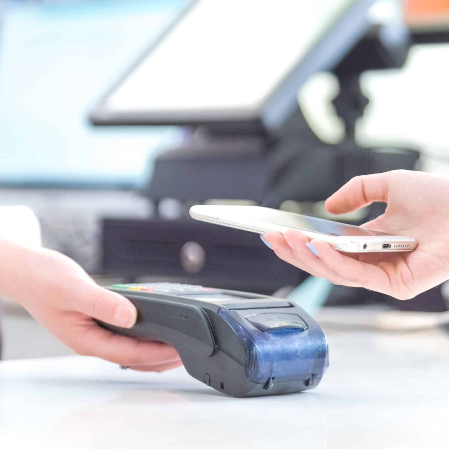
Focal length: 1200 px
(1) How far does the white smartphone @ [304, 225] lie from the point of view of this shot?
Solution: 31.2 in
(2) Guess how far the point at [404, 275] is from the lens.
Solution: 31.7 in
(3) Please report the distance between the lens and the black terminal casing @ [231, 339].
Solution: 29.2 in
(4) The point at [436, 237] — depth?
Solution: 32.3 in
